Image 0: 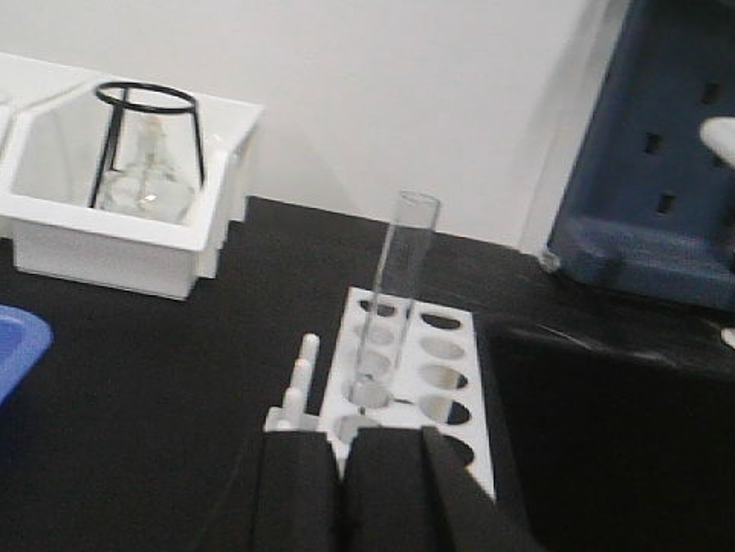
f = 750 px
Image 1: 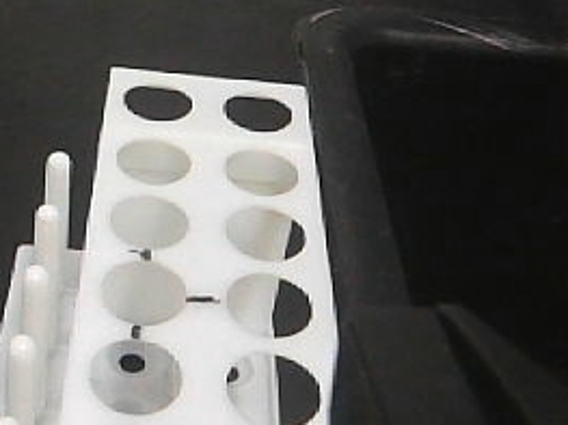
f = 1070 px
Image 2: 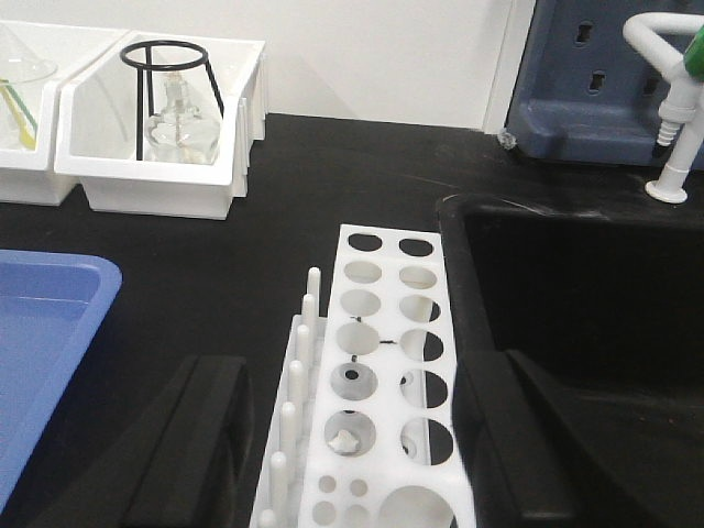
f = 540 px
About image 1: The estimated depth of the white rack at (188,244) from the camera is 305 mm.
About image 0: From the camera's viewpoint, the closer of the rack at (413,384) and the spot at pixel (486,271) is the rack at (413,384).
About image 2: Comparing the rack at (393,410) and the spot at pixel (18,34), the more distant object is the spot at pixel (18,34).
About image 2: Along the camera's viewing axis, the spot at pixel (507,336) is 689 mm out.
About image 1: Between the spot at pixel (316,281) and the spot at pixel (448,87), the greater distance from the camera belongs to the spot at pixel (448,87).
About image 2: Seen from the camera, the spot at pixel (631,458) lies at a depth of 81 mm.
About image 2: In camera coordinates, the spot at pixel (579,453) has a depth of 80 mm.
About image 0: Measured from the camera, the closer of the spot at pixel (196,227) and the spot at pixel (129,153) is the spot at pixel (196,227).
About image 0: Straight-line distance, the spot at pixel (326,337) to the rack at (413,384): 231 mm.
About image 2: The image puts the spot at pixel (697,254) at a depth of 608 mm.
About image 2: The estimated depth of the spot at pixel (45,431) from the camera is 342 mm.
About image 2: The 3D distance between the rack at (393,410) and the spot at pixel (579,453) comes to 179 mm.
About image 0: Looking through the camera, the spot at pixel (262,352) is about 526 mm away.
